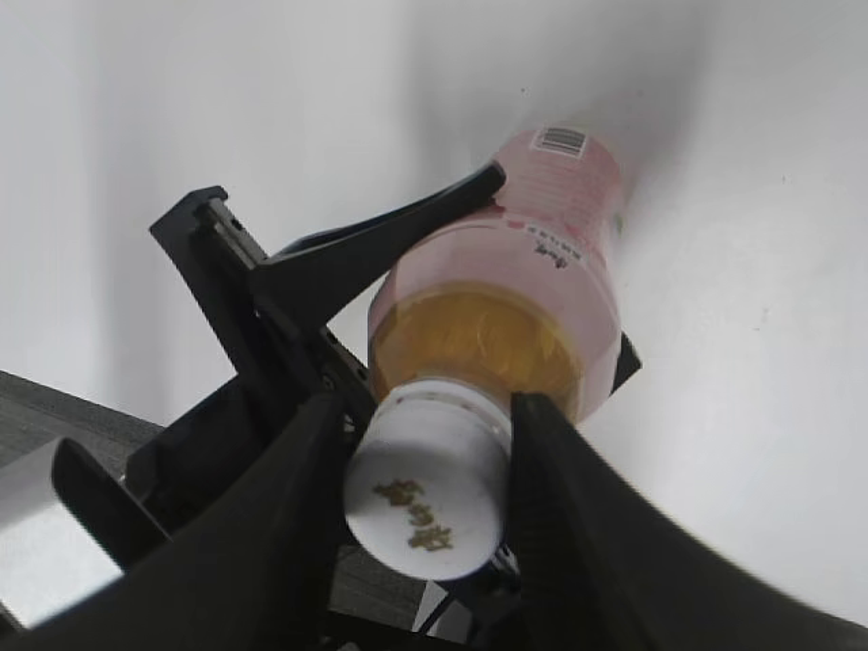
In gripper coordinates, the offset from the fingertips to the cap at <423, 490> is 0.1 inches to the left, 0.0 inches down and 0.5 inches back.
